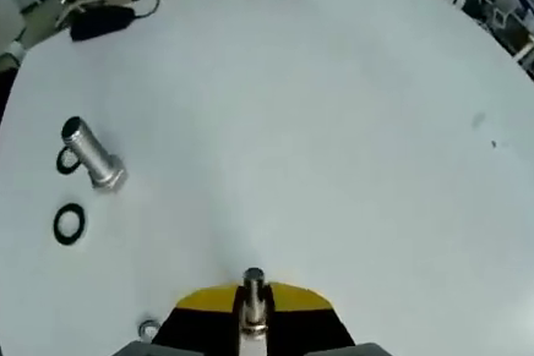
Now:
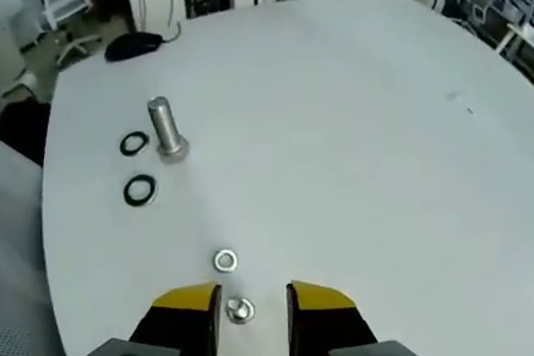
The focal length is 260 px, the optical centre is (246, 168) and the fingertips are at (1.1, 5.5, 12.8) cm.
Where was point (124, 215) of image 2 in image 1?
[53, 251]
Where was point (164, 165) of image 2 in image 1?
[96, 195]
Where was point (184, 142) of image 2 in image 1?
[118, 168]
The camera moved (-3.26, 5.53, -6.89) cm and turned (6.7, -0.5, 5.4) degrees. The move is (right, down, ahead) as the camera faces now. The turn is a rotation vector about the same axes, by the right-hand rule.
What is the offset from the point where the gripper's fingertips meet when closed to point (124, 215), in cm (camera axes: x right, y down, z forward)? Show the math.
Match in image 1: (53, 251)
Lens distortion: too large to triangulate
Depth ≈ 21.7 cm
Right of the camera ≈ -11.2 cm
Down from the camera ≈ 4.3 cm
From the fingertips = (right, down, depth) - fingertips = (-11.2, 4.3, 21.7) - (1.1, 5.5, 12.8) = (-12.3, -1.2, 8.9) cm
If I closed now, would that point be between the fingertips? no
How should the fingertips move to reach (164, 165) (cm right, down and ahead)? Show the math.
Match in image 1: (96, 195)
Lens distortion: large, but it has little effect on this depth
With the camera's turn undone = (96, 195) rotated by (-6.7, 0.5, -5.4) degrees = (100, 240)
Disparity in y = 240 - 165 = 75 px
Pixels from centre = 240 - 168 = 72 px
Depth = (focal length * move down - pixels from centre * move ahead) / disparity = (260 * 5.53 - 72 * (-6.89)) / 75 = (1437.8 - (-496.08)) / 75 = 1933.88 / 75 = 25.8 cm
Right of the camera ≈ -8.4 cm
Down from the camera ≈ -0.3 cm
From the fingertips = (right, down, depth) - fingertips = (-8.4, -0.3, 25.8) - (1.1, 5.5, 12.8) = (-9.5, -5.8, 13.0) cm
If I closed now, would that point be between the fingertips? no
